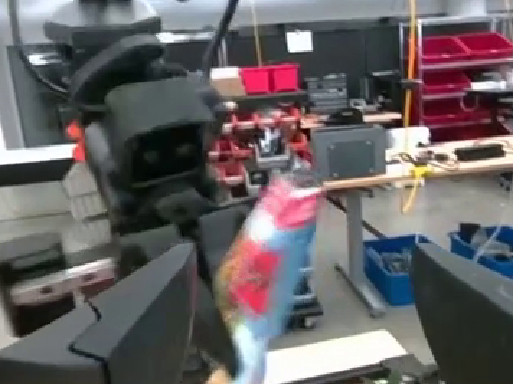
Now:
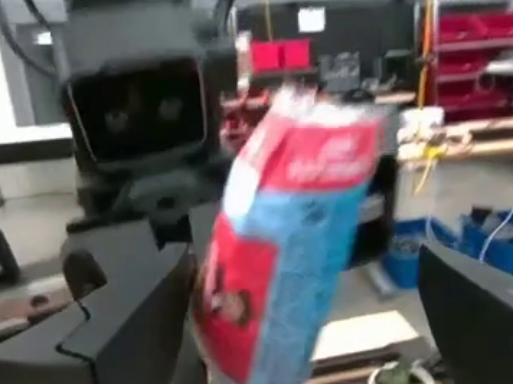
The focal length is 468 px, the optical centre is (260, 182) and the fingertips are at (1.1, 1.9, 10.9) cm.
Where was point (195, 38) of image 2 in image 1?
[202, 106]
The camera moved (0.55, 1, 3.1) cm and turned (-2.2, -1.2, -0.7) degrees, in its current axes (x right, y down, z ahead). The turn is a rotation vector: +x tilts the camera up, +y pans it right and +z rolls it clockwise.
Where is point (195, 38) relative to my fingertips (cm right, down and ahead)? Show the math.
Match in image 1: (202, 106)
Lens distortion: small
Corrected for the turn = (202, 106) rotated by (2.2, 1.2, 0.7) degrees = (213, 87)
Parallax in y = 87 − 38 = 49 px
Pixels from centre = 87 − 182 = -95 px
Depth = (focal length × move down − pixels from centre × move ahead) / parallax = (468 × 1 − (-95) × 3.1) / 49 = (468 − (-294.5)) / 49 = 762.5 / 49 = 15.6 cm
Right of the camera = (x − centre x) × depth / focal length = (195 − 260) × 15.6 / 468 = -2.2 cm
Down from the camera = (y − centre y) × depth / focal length = (38 − 182) × 15.6 / 468 = -4.8 cm
From the fingertips = (right, down, depth) − fingertips = (-2.2, -4.8, 15.6) − (1.1, 1.9, 10.9) = (-3.3, -6.7, 4.7) cm
Is that point where the fingertips would close? no
